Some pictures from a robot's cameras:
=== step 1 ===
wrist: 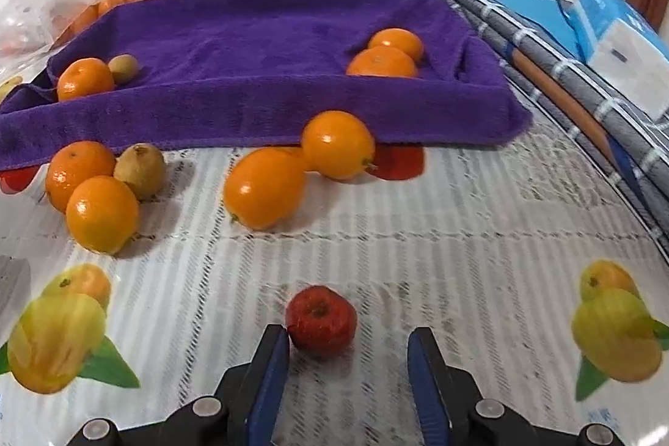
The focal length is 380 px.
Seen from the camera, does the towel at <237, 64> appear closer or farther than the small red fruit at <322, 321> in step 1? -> farther
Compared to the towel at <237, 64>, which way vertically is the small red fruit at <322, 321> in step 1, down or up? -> down
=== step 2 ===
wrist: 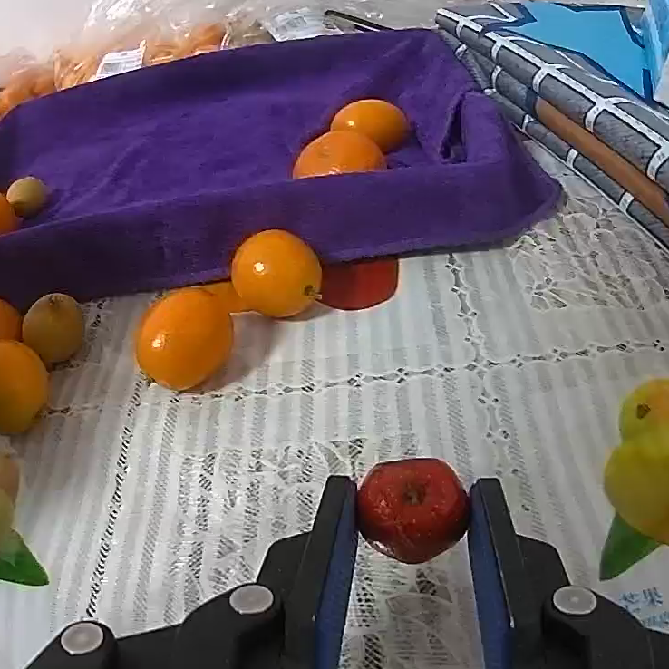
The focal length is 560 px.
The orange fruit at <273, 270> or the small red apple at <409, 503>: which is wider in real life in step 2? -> orange fruit
